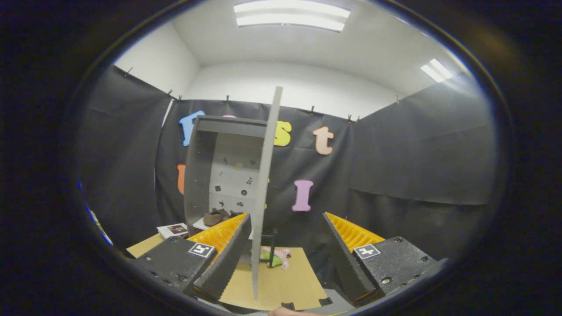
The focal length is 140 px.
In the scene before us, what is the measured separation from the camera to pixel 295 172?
1.097 m

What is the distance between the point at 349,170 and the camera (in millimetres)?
1117

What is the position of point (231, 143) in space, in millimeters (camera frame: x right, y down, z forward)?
(-345, -120, 863)

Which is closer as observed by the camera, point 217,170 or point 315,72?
point 217,170

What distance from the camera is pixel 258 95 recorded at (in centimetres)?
124.2

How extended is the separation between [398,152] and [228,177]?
3.559 ft

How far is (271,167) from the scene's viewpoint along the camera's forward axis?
108.4 centimetres

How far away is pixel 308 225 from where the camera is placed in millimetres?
1065

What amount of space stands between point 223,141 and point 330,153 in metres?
0.834

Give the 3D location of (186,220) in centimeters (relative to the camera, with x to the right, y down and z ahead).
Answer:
(-50.8, 36.2, 52.7)

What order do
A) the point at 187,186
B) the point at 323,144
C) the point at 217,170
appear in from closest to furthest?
1. the point at 187,186
2. the point at 217,170
3. the point at 323,144

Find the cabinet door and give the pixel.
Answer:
(261, 193)

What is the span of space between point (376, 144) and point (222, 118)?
3.283 ft

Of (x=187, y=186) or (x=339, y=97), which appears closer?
(x=187, y=186)

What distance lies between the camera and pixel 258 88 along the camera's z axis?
49.50 inches

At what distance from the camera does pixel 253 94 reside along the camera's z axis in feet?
4.081

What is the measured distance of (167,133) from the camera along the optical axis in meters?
0.939

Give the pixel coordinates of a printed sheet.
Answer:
[173, 230]

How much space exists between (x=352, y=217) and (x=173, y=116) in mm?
1920
